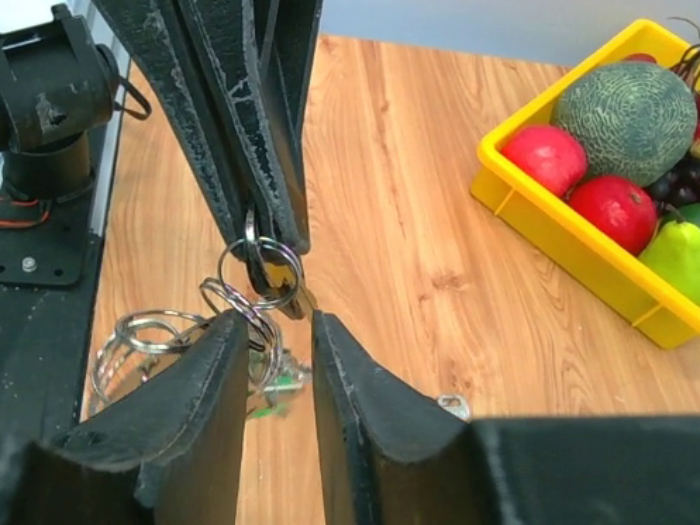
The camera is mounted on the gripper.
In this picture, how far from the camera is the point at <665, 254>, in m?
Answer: 0.510 m
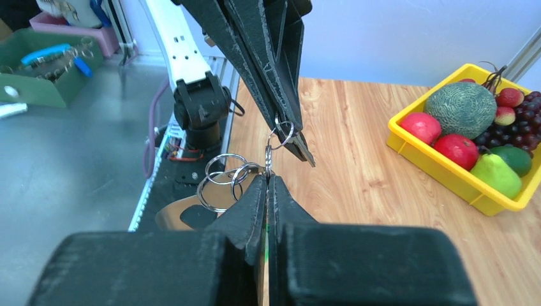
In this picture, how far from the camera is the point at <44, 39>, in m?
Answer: 0.666 m
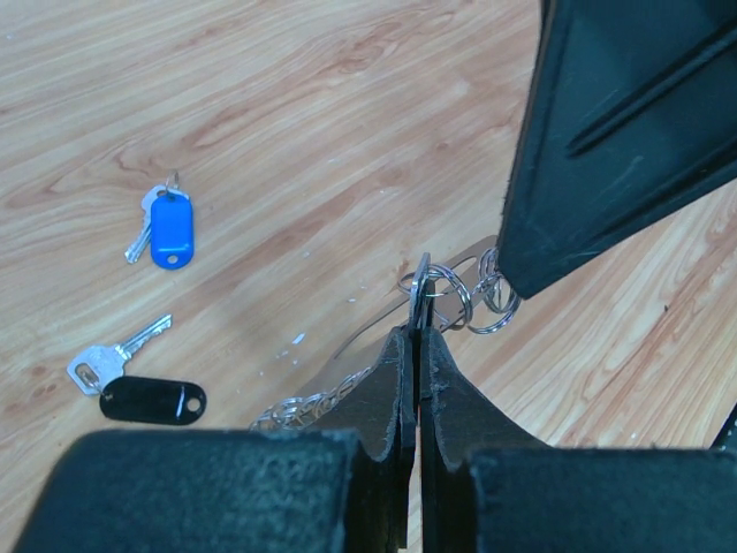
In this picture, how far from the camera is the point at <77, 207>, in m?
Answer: 0.305 m
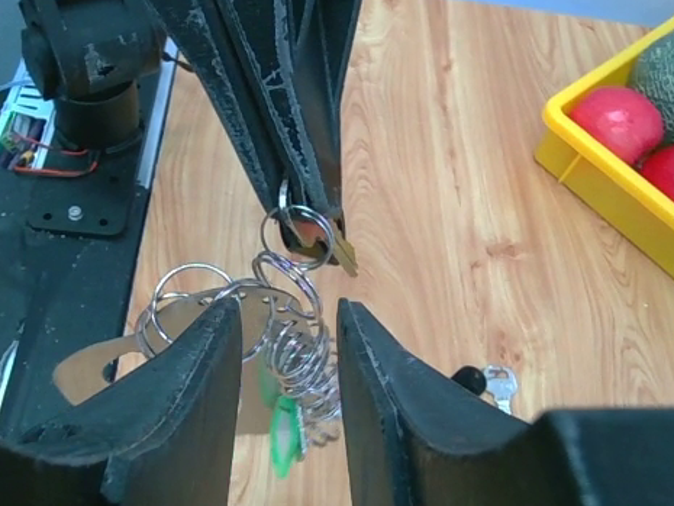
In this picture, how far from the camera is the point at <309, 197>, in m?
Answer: 0.143 m
